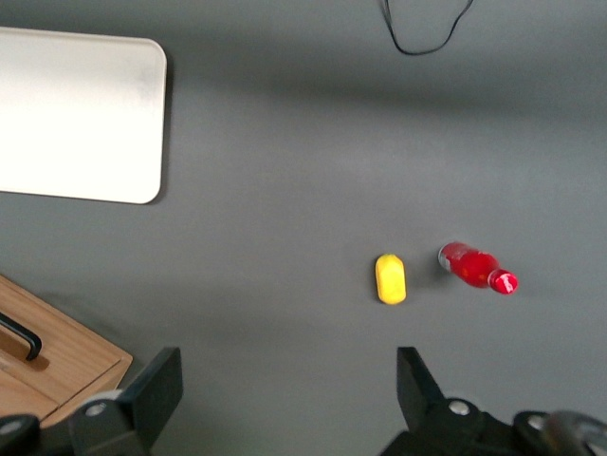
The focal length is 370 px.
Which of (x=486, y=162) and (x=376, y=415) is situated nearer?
(x=486, y=162)

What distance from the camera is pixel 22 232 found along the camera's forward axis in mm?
629

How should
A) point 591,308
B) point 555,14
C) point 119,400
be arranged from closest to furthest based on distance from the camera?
point 119,400 < point 555,14 < point 591,308

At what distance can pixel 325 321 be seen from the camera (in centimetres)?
62.3

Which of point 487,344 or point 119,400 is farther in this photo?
point 487,344

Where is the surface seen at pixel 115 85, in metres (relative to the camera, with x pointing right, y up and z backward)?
(-0.318, 0.235, -0.598)

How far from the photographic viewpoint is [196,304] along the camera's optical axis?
629 mm

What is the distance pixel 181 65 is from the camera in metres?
0.591

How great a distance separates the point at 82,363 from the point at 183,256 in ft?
0.725

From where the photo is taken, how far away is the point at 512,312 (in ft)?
2.004

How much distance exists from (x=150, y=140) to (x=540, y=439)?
0.638 m

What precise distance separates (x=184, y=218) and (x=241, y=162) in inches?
5.28

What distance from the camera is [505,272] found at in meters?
0.433

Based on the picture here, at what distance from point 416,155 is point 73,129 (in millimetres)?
572

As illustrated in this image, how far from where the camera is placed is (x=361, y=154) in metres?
0.595

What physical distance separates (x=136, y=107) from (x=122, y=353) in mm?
421

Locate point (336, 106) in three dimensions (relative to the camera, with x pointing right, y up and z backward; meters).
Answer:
(0.045, 0.196, -0.589)

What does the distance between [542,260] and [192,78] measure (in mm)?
649

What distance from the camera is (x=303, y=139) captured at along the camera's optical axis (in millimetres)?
595

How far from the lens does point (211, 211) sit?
612mm

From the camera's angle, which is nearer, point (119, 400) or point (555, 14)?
point (119, 400)

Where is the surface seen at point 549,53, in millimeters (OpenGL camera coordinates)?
(380, 275, -570)

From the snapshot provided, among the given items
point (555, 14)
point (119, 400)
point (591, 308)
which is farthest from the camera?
point (591, 308)
